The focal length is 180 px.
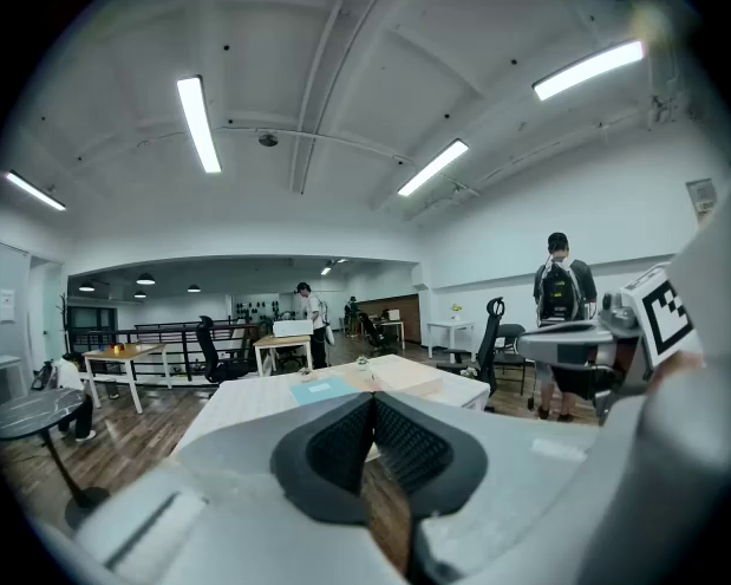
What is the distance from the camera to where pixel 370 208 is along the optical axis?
3567 mm

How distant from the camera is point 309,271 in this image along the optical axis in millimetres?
5771

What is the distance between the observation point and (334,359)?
3.791 metres

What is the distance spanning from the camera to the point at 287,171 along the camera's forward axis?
2.577 m

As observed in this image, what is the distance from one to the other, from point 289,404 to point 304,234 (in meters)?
2.882

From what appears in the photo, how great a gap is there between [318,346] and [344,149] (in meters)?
3.144

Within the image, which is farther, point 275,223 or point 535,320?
point 275,223

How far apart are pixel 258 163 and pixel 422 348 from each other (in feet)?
16.020

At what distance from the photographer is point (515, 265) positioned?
2.237m

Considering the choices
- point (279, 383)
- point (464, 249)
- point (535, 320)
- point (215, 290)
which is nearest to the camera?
point (279, 383)

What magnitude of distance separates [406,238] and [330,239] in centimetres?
172.9

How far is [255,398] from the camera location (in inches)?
26.33

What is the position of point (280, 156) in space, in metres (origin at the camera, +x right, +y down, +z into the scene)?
(-1.288, -2.079, 2.232)

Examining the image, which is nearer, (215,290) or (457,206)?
(457,206)

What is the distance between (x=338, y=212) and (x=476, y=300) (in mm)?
3073

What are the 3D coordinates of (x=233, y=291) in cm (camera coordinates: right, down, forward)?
(-412.8, -7.9, 487.4)

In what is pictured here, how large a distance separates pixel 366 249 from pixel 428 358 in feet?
8.026

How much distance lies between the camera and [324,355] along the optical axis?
305.3cm

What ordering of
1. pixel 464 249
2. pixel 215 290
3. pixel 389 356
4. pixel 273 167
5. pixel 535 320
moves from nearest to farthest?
pixel 389 356, pixel 535 320, pixel 273 167, pixel 464 249, pixel 215 290

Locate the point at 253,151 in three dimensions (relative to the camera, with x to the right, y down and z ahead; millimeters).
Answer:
(-1647, -2092, 2025)

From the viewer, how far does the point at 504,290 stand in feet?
8.121

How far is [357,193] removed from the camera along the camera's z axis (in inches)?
129.55

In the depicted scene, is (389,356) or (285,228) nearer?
(389,356)
